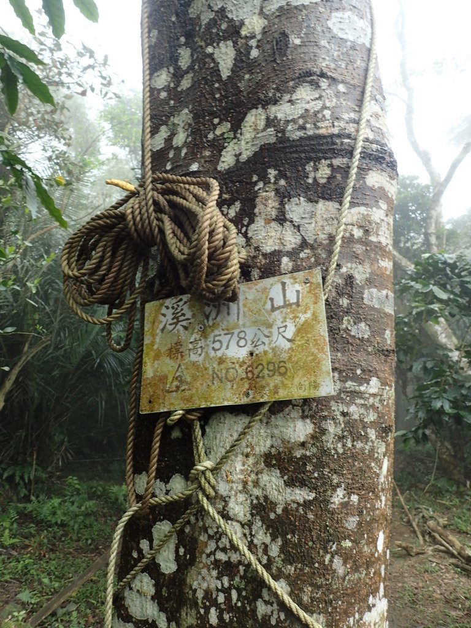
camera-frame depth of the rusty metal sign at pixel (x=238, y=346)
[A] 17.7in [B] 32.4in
[B]
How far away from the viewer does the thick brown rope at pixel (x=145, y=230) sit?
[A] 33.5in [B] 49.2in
[A]
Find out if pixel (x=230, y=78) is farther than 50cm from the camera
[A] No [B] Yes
[B]
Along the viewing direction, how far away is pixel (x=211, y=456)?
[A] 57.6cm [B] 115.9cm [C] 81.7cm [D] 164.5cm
[C]
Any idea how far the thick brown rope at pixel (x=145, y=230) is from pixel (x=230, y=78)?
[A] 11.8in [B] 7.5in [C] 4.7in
[A]
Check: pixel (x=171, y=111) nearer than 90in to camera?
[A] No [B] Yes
[B]
